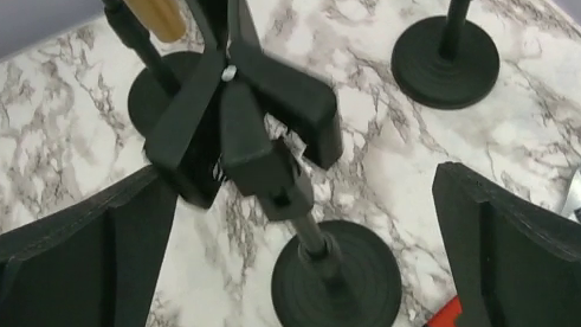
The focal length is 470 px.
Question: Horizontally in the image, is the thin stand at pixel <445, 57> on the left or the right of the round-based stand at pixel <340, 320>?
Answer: right

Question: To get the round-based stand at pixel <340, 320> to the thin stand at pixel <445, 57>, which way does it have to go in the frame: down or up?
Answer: up

